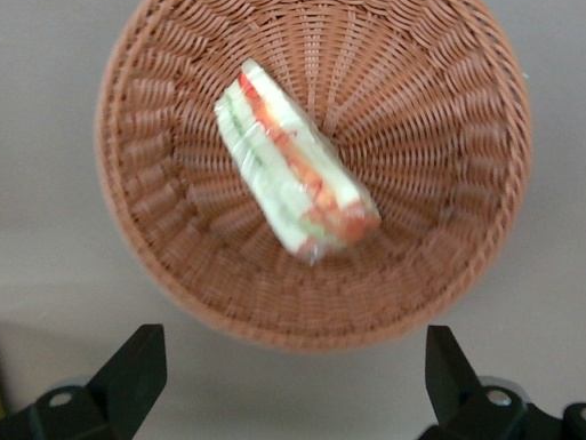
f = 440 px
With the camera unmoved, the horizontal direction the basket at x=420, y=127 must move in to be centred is left.
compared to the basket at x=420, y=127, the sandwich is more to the left in this shot.
